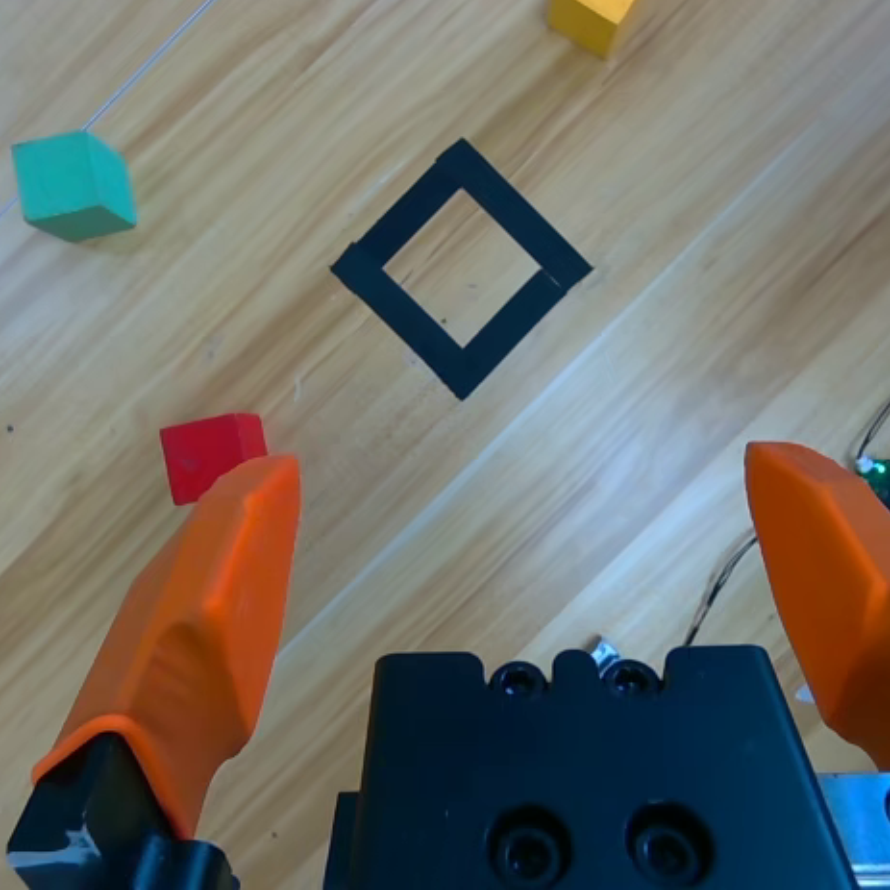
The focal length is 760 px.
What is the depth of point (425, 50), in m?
0.414
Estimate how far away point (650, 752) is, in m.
0.071
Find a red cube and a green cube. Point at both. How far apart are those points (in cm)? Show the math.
Red cube: pixel (202, 448), depth ~ 37.4 cm
Green cube: pixel (75, 187), depth ~ 37.6 cm
Difference in the image plane ~ 14.6 cm
Depth difference = 37.6 - 37.4 = 0.2 cm
Straight-line distance = sqrt(difference in the image plane**2 + depth difference**2) = sqrt(14.6**2 + 0.2**2) = 14.6 cm
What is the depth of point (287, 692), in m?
0.413
